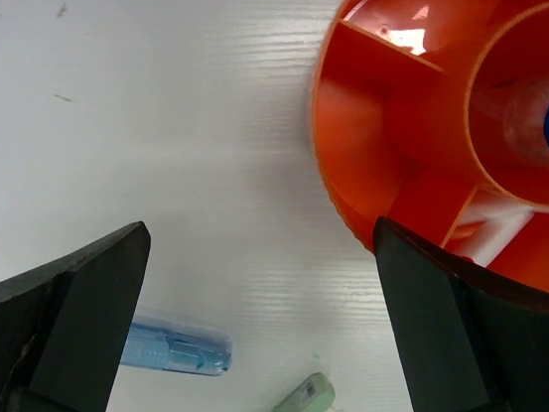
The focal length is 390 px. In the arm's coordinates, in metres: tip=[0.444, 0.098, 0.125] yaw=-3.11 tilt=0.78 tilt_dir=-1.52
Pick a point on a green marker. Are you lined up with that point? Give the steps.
Green marker: at (313, 397)
Going straight down, the gripper lands at: (269, 194)
Offset right in the picture ≈ 0.026 m
Offset up in the picture ≈ -0.129 m
Picture right, in the arm's axes = (cos(yaw), sin(yaw)) = (cos(-3.11), sin(-3.11)) = (-1.000, -0.032)
Picture up, in the arm's axes = (-sin(yaw), cos(yaw)) = (0.032, -1.000)
Move = offset right × picture right + offset up × picture up = 0.026 × (-1.000, -0.032) + (-0.129) × (0.032, -1.000) = (-0.030, 0.128) m
Goal = tip + move = (0.444, 0.098) + (-0.030, 0.128) = (0.414, 0.226) m
Distance to move = √((-0.030)² + 0.128²) = 0.131 m
Lined up (within 0.02 m)? 0.131 ≥ 0.02, so no
